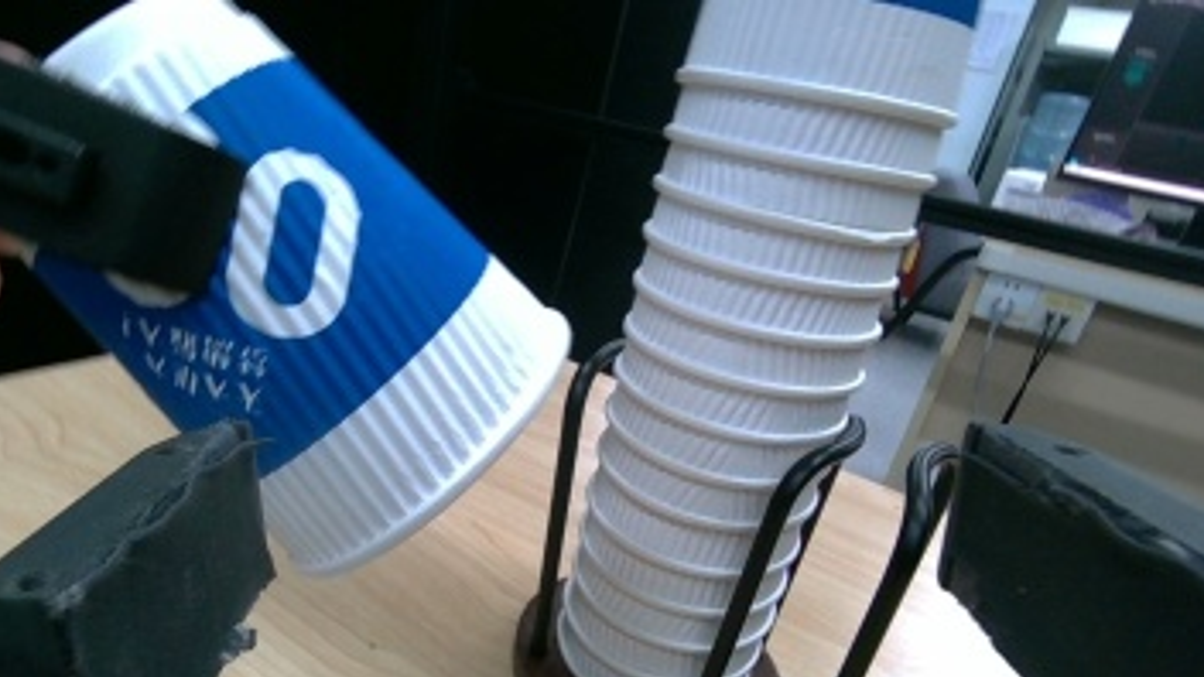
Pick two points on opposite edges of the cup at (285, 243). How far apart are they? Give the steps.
Real size ~ 5.9 cm
Opposite edges: (143, 386), (380, 149)
Size in the image = sqrt((380 - 143)**2 + (386 - 149)**2) = 335 px
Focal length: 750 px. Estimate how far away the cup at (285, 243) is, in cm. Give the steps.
Depth = focal length * real size / size in the image = 750 * 5.9 / 335 = 13.2 cm
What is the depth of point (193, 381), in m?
0.12
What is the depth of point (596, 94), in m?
1.32
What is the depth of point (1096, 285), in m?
1.25
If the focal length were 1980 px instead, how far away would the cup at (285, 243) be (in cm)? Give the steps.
Depth = focal length * real size / size in the image = 1980 * 5.9 / 335 = 34.9 cm
